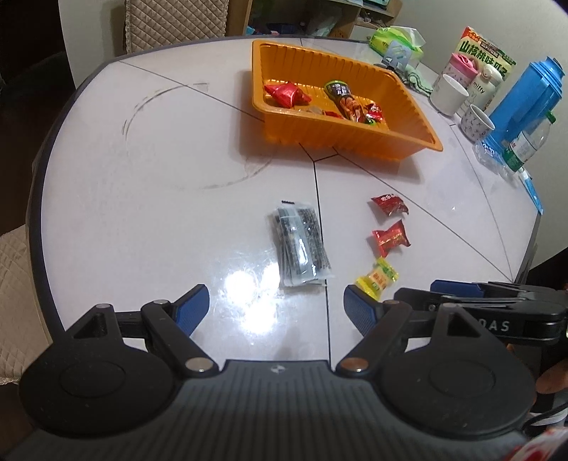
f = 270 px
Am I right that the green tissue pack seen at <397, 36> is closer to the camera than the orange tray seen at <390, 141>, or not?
no
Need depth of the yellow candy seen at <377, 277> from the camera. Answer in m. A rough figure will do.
0.26
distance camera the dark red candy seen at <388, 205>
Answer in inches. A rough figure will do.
12
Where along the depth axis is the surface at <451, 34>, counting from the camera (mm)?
853
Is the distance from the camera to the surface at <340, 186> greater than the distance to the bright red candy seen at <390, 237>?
yes
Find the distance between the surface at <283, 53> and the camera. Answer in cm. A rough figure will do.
38
